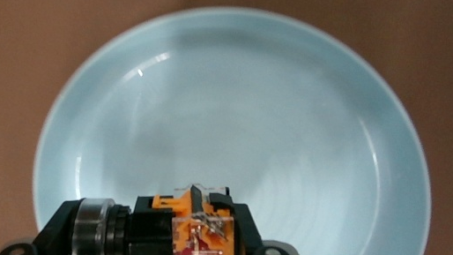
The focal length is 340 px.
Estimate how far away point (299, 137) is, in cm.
16.6
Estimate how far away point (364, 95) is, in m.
0.153
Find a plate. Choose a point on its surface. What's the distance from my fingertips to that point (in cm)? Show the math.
Where the fingertips would meet: at (154, 228), depth: about 16.4 cm
Plate: at (245, 100), depth: about 16.7 cm
Ahead = object depth - fingertip depth = 16.7 - 16.4 = 0.3 cm
Right of the fingertips: about 4.4 cm
Down from the fingertips: about -6.2 cm
Distance = sqrt(ahead^2 + right^2 + down^2) = sqrt(0.3^2 + 4.4^2 + (-6.2)^2) = 7.6 cm
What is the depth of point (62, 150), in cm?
17.6
